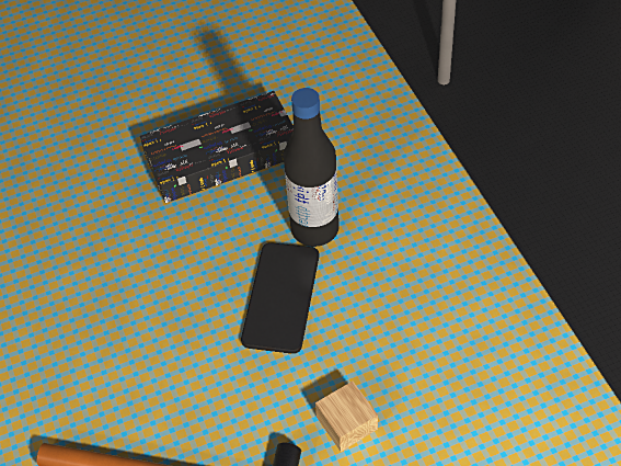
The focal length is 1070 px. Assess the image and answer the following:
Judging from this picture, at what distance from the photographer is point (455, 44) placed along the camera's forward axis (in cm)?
254.9

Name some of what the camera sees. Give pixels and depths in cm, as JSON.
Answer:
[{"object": "block", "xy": [346, 416], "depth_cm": 113.6}, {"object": "bottle", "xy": [310, 173], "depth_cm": 119.7}, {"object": "phone", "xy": [280, 298], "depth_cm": 125.7}]

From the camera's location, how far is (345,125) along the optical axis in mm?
1424

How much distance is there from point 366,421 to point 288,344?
14.1 centimetres

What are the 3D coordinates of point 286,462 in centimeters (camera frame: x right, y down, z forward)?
(-2.5, 23.7, 111.6)

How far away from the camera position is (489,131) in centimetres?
238.2

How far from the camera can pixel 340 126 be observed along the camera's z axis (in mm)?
1424

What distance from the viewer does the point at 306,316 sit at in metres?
1.24

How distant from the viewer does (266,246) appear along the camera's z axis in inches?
51.29

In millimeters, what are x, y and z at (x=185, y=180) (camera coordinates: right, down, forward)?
(-157, -66, 1341)

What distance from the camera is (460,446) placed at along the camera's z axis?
3.760 ft

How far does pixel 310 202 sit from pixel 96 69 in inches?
17.84

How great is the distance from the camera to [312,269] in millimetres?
1280
